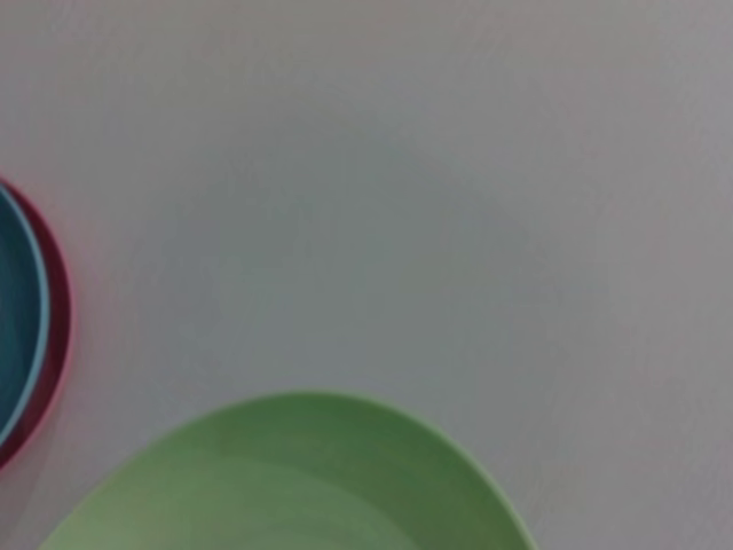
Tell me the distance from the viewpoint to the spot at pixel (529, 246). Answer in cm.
38.2 cm
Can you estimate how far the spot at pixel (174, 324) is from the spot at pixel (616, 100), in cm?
27.2 cm
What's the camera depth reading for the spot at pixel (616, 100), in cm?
37.9 cm
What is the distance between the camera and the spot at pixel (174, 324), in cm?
38.9 cm
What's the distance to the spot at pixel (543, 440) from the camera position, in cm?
36.5 cm
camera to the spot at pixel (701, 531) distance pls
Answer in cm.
35.7 cm
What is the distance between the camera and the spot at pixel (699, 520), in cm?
35.8 cm
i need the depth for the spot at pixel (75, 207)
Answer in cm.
39.9 cm
